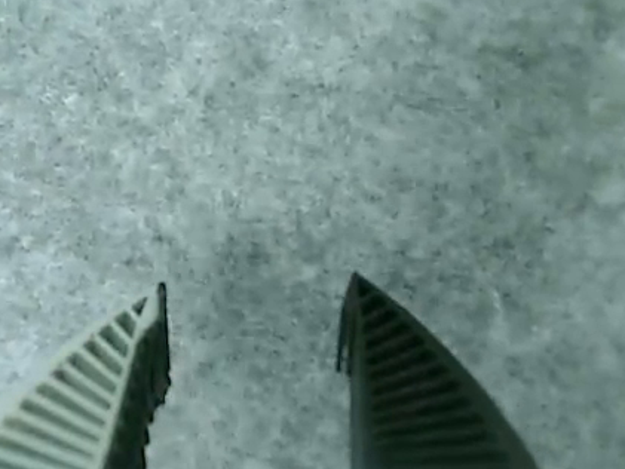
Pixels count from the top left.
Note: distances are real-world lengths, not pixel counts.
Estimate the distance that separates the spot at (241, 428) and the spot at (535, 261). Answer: roughly 69 mm
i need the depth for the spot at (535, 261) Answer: roughly 143 mm
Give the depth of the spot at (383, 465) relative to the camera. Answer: roughly 86 mm
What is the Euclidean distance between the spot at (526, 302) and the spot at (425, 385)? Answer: roughly 51 mm
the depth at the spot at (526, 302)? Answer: roughly 144 mm
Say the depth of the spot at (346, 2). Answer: roughly 136 mm
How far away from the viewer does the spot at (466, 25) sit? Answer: roughly 139 mm
